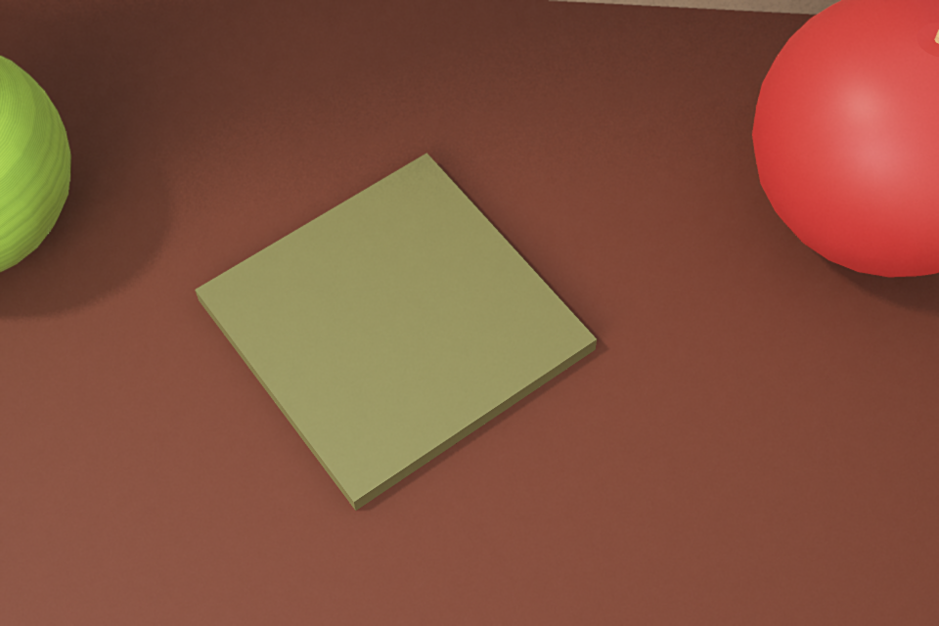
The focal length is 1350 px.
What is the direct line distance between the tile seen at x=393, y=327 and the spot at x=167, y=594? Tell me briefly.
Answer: Straight line: 3.5 inches.
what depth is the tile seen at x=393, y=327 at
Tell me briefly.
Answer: Depth: 14.2 inches.
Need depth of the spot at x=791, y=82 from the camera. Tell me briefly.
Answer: Its depth is about 13.3 inches.
